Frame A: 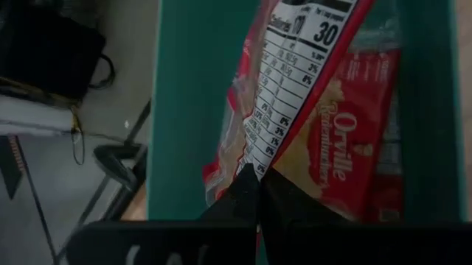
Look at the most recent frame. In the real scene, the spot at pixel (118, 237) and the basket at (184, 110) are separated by 195 millimeters, point to point.
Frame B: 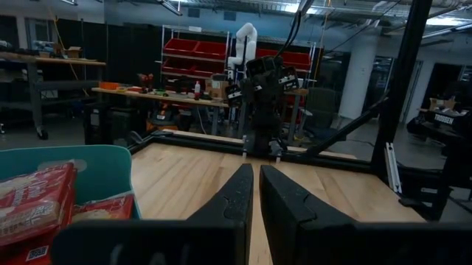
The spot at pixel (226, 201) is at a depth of 69 millimeters.
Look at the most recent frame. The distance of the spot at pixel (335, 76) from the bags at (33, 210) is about 5259 millimeters.
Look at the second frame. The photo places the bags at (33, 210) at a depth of 217 millimeters.
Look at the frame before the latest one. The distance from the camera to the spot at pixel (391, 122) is 175 millimeters.
